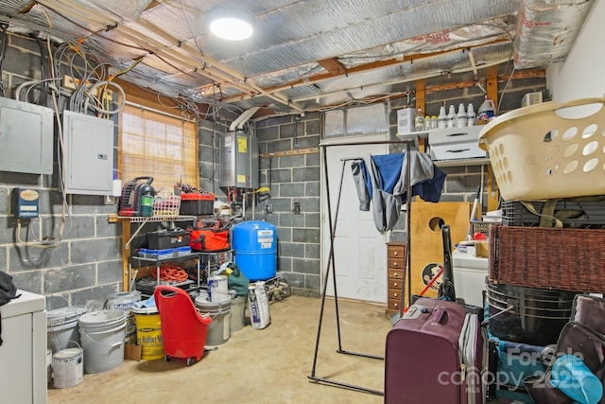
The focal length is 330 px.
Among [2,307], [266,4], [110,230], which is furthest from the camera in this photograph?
[110,230]

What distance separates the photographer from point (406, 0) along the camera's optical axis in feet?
7.07

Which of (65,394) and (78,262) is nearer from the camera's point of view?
(65,394)

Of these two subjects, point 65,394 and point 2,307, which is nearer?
point 2,307

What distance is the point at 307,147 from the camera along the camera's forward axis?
483cm

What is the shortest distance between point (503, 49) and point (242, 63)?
238 centimetres

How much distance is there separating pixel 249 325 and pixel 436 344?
285 centimetres

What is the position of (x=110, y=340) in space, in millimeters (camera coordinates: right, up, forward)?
(-1523, -1093, 2627)

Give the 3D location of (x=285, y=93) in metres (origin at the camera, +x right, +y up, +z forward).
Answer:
(-0.22, 1.34, 4.09)

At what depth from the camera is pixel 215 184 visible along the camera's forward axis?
4.66m

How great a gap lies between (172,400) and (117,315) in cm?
96

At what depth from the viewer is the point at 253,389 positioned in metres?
2.37

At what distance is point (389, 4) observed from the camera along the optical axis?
2.19 m

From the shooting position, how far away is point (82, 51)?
115 inches

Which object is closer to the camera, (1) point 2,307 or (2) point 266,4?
(1) point 2,307

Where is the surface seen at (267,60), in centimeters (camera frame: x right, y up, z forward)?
(-33, 133, 311)

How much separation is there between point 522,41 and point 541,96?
38.1 inches

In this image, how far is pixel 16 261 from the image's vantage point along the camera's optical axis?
101 inches

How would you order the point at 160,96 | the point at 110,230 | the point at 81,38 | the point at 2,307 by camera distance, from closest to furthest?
the point at 2,307 → the point at 81,38 → the point at 110,230 → the point at 160,96

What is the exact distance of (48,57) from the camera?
9.07 ft

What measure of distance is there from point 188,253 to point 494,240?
10.4 feet

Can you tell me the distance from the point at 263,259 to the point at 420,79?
115 inches

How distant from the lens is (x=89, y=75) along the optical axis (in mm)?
3033
